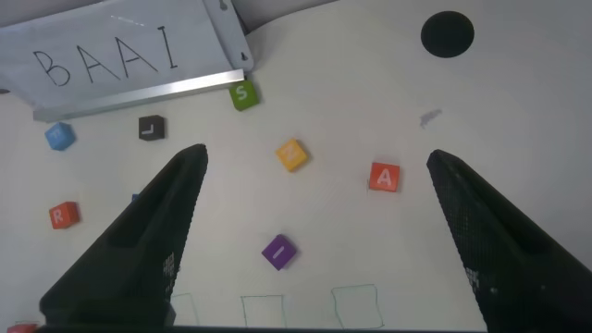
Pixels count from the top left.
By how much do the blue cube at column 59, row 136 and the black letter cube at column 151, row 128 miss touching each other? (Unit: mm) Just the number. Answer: 117
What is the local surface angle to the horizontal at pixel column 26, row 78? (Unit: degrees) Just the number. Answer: 61
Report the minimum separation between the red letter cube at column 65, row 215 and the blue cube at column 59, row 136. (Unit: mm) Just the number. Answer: 80
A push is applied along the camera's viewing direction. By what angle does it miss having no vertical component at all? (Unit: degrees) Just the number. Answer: 77
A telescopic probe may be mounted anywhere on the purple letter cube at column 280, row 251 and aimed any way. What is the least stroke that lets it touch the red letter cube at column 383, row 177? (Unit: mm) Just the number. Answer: 111
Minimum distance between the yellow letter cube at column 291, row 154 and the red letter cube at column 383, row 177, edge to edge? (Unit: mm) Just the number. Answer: 74
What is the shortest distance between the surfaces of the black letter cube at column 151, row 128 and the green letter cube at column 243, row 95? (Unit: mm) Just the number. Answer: 102
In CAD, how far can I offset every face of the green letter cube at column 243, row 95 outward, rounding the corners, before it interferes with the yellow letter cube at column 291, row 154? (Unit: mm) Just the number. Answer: 68
